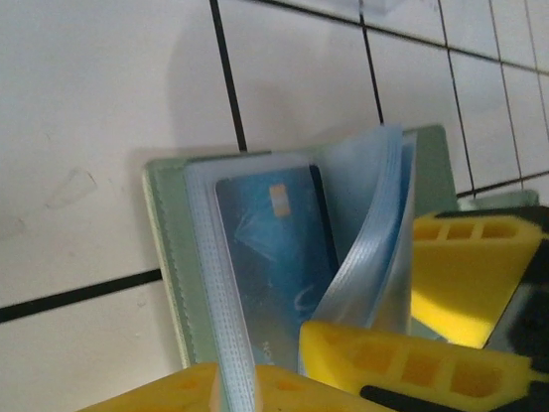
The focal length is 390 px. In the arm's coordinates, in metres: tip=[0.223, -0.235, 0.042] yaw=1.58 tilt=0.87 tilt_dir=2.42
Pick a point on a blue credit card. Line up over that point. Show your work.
Blue credit card: pixel (274, 215)
Where the gripper would land: (165, 364)
Gap right in the picture ≈ 0.033 m
Gap up in the picture ≈ 0.049 m
Picture right, in the arm's axes = (cos(yaw), sin(yaw)) = (cos(1.58), sin(1.58)) = (-0.009, 1.000)
Picture up, in the arm's axes = (-sin(yaw), cos(yaw)) = (-1.000, -0.009)
Move = gap right · picture right + gap up · picture up = 0.033 · (-0.009, 1.000) + 0.049 · (-1.000, -0.009) = (-0.049, 0.033) m
Target = tip + move = (0.223, -0.235) + (-0.049, 0.033) = (0.174, -0.202) m
Distance to move = √((-0.049)² + 0.033²) = 0.059 m
Lined up before the move (within 0.02 m)? 0.059 ≥ 0.02, so no
